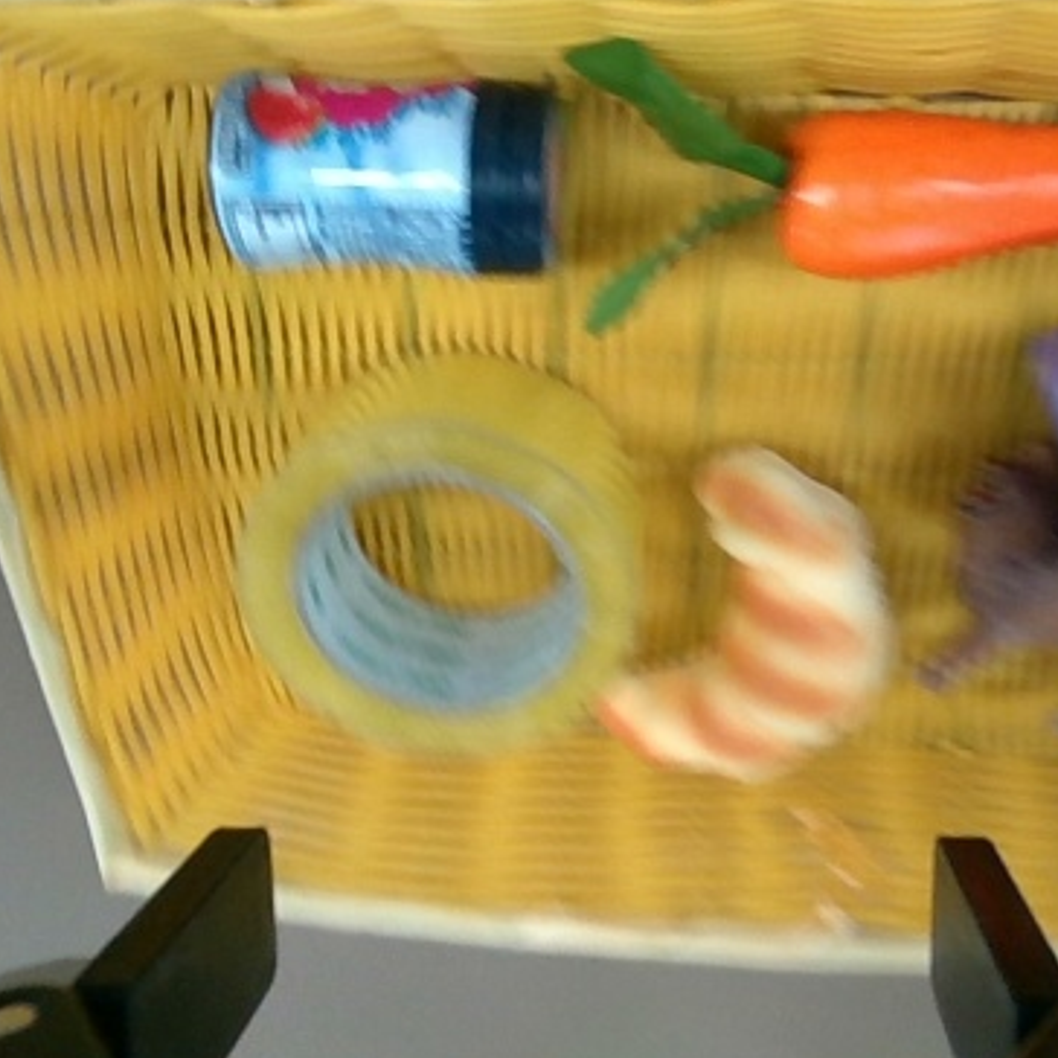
Query: If the frame were rotated by two half-turns, where would the croissant sit relative to the tape, left or right?
Result: right
Query: Of the croissant or the tape, which one would someone be wrong to call the one on the left in this photo?
Result: the croissant
